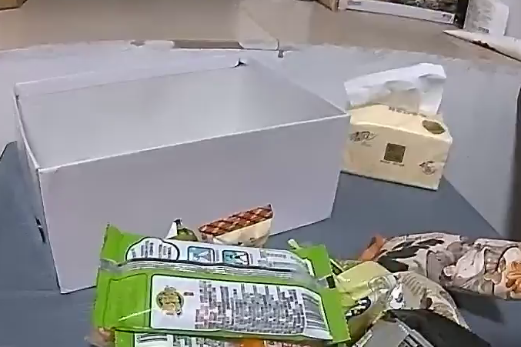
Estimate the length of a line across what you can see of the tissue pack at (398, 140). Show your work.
Actual size ≈ 8.8 cm
Edge pixels: (390, 181), (404, 111)
Apparent size = √((404 − 390)² + (181 − 111)²) = 71 px
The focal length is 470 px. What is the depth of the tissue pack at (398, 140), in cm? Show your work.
Depth = focal length × actual size / apparent size = 470 × 8.8 / 71 = 58.3 cm
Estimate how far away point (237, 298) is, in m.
0.275
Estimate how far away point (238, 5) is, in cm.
82.7
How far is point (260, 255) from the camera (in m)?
0.307
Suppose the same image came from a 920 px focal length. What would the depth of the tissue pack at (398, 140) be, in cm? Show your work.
Depth = focal length × actual size / apparent size = 920 × 8.8 / 71 = 114.0 cm
